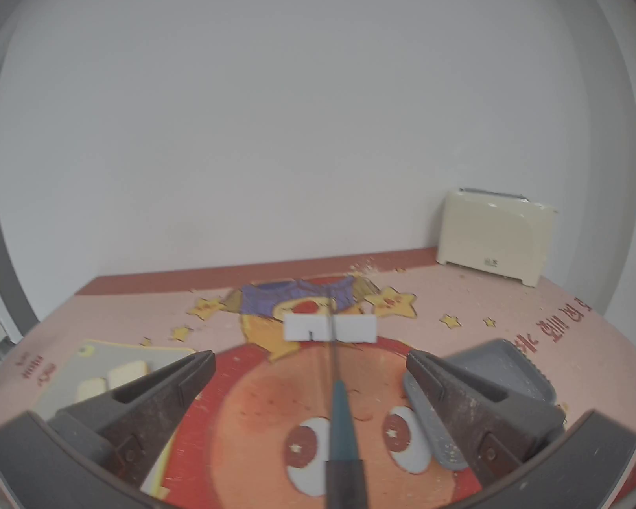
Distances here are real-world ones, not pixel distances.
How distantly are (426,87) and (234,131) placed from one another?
1.384ft

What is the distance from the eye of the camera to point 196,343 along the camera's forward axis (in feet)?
0.770

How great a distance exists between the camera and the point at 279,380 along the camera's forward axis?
191 millimetres

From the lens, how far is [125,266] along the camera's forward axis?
1.408 ft

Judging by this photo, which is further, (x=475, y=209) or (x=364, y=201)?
(x=364, y=201)

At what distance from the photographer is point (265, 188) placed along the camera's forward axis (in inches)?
15.62

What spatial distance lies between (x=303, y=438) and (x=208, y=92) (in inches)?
21.63

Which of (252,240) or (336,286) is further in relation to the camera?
(252,240)

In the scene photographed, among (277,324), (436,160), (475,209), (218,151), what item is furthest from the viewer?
(436,160)

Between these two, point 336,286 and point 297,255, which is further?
point 297,255

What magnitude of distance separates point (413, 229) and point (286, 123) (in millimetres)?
365

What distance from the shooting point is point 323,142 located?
37.2 cm

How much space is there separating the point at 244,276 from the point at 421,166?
0.456 meters

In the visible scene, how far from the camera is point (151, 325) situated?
0.862 feet

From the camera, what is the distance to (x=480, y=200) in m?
0.313

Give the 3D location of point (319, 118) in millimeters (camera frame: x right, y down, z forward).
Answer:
(5, -267, 352)

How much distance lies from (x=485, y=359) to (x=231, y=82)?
59.8cm

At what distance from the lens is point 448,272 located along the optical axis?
36.8cm

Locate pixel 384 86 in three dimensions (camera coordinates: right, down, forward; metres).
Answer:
(0.139, -0.344, 0.333)

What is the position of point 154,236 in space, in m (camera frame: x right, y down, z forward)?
(-0.396, -0.043, 0.409)

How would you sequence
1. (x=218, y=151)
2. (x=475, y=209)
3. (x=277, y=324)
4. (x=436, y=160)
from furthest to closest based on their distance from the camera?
(x=436, y=160) > (x=218, y=151) > (x=475, y=209) > (x=277, y=324)

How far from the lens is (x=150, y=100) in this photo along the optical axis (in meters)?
0.289

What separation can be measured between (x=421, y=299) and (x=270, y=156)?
0.378 m
